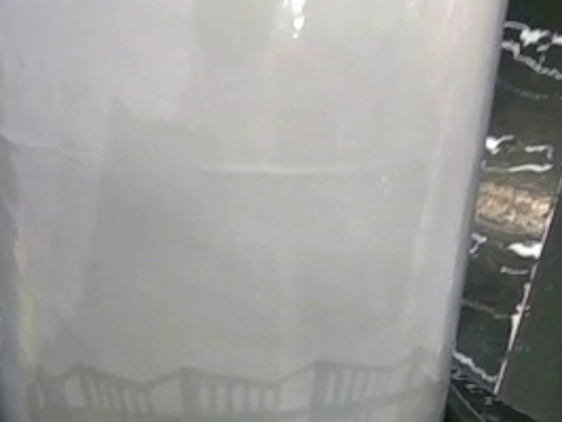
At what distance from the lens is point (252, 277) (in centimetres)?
7.8

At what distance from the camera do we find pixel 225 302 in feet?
0.257

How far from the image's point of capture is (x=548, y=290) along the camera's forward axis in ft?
1.199

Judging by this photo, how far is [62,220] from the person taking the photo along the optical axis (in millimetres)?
79

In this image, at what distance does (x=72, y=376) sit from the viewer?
83 millimetres

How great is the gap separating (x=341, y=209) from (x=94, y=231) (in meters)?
0.024

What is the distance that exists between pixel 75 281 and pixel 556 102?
0.361 metres

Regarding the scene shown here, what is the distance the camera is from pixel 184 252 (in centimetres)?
7.7

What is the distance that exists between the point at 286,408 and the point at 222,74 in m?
0.034

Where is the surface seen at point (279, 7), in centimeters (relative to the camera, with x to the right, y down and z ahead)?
(0.0, -1.7, 7.2)

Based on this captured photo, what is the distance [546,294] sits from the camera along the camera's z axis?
0.365 m

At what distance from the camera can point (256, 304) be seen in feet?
0.259

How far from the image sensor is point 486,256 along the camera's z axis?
0.373m

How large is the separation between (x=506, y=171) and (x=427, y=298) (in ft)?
1.028

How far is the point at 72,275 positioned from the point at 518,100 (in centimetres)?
35.7

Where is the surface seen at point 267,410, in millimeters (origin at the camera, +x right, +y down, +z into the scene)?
(-1, 20, 82)

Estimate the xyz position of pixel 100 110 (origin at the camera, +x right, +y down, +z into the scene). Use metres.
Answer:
(-0.016, -0.009, 0.074)
